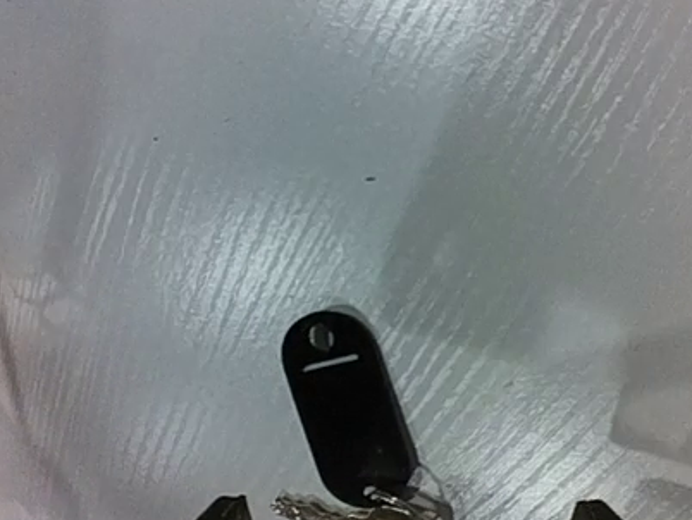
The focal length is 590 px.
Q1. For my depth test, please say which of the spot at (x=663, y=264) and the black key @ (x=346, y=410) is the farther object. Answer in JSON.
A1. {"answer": "black key @ (x=346, y=410)"}

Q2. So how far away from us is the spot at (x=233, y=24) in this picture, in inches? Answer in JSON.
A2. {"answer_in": 5.0}

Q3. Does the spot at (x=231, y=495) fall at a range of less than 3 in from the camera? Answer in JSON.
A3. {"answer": false}

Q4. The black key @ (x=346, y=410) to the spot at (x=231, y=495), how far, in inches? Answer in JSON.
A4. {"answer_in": 2.4}

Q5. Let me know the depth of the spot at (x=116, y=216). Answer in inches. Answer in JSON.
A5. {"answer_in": 6.4}

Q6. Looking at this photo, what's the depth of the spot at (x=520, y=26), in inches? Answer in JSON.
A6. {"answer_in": 3.7}

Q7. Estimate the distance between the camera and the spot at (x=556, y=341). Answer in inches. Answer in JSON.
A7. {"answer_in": 4.1}

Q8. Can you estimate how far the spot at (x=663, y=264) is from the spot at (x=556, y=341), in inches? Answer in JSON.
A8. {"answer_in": 1.0}

